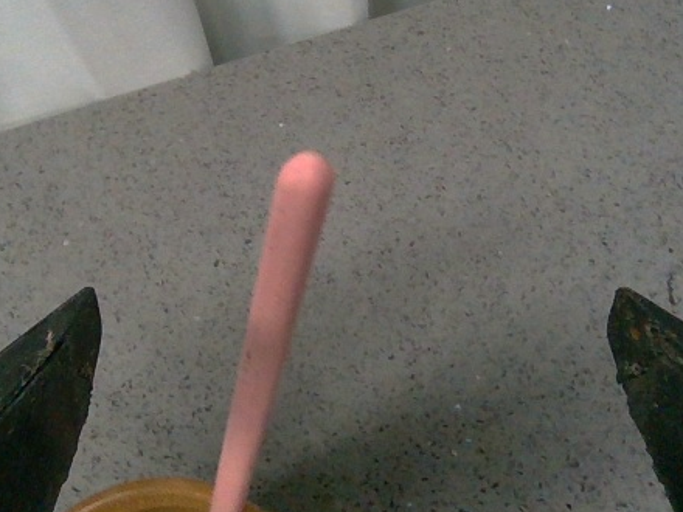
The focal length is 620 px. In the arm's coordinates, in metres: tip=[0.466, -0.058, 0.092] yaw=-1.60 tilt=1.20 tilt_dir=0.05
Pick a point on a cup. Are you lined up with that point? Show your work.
Cup: at (148, 503)
Spot straight below the gripper: (340, 304)
Gap right in the image ≈ -0.051 m
Gap up in the image ≈ -0.019 m
Image right, in the arm's axes = (cos(yaw), sin(yaw)) = (cos(-1.60), sin(-1.60)) = (-0.029, -1.000)
Image up, in the arm's axes = (-sin(yaw), cos(yaw)) = (1.000, -0.029)
Move = gap right × image right + gap up × image up = -0.051 × (-0.029, -1.000) + (-0.019) × (1.000, -0.029) = (-0.018, 0.052) m
Target = tip + move = (0.466, -0.058) + (-0.018, 0.052) = (0.448, -0.006) m
Length of the move = √((-0.018)² + 0.052²) = 0.055 m
Lined up (within 0.02 m)? 0.055 ≥ 0.02, so no
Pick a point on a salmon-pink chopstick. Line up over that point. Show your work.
Salmon-pink chopstick: at (303, 185)
Spot straight below the gripper: (340, 304)
Gap right in the image ≈ -0.002 m
Gap up in the image ≈ 0.006 m
Image right, in the arm's axes = (cos(yaw), sin(yaw)) = (cos(-1.60), sin(-1.60)) = (-0.029, -1.000)
Image up, in the arm's axes = (-sin(yaw), cos(yaw)) = (1.000, -0.029)
Move = gap right × image right + gap up × image up = -0.002 × (-0.029, -1.000) + 0.006 × (1.000, -0.029) = (0.006, 0.002) m
Target = tip + move = (0.466, -0.058) + (0.006, 0.002) = (0.472, -0.056) m
Length of the move = √(0.006² + 0.002²) = 0.006 m
Lined up before the move (within 0.02 m)? 0.006 < 0.02, so yes
